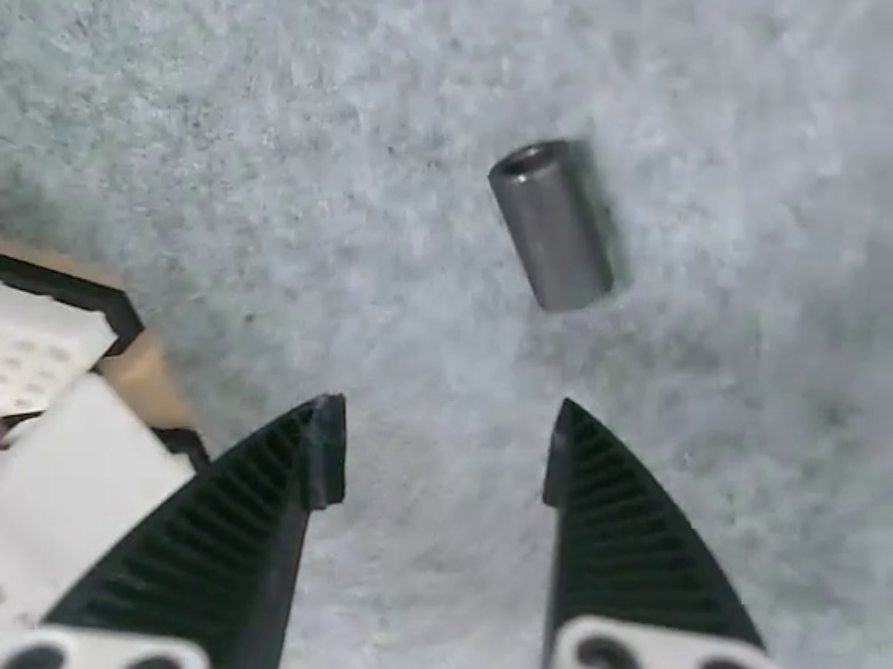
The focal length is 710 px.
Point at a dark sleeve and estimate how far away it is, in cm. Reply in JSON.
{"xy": [556, 224], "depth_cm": 15.3}
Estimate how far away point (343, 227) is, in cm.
18.0
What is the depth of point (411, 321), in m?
0.190
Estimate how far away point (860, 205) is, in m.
0.154
